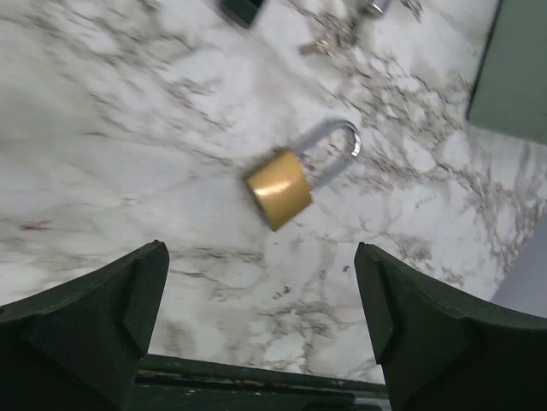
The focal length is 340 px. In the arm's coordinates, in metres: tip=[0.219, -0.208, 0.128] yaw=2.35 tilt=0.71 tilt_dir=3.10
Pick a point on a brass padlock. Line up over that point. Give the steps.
Brass padlock: at (279, 187)
Going straight down, the gripper lands at: (179, 180)
Gap right in the image ≈ 0.074 m
Gap up in the image ≈ -0.014 m
Image right, in the arm's axes = (cos(yaw), sin(yaw)) = (cos(2.35), sin(2.35)) = (-0.703, 0.711)
Image up, in the arm's axes = (-sin(yaw), cos(yaw)) = (-0.711, -0.703)
Move = gap right × image right + gap up × image up = 0.074 × (-0.703, 0.711) + (-0.014) × (-0.711, -0.703) = (-0.042, 0.062) m
Goal = tip + move = (0.219, -0.208) + (-0.042, 0.062) = (0.177, -0.146) m
Distance to move = √((-0.042)² + 0.062²) = 0.075 m
Lined up before the move (within 0.02 m)? 0.075 ≥ 0.02, so no
